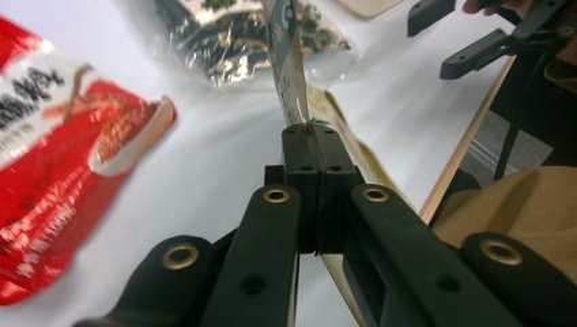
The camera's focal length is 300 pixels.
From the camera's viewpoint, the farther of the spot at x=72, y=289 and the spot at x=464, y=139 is the spot at x=464, y=139.
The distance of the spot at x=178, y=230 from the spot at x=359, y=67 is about 24 cm.
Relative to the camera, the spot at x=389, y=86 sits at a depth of 30 cm.
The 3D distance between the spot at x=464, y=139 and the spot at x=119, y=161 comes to 30 cm.
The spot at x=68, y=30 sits 24 cm from the camera.
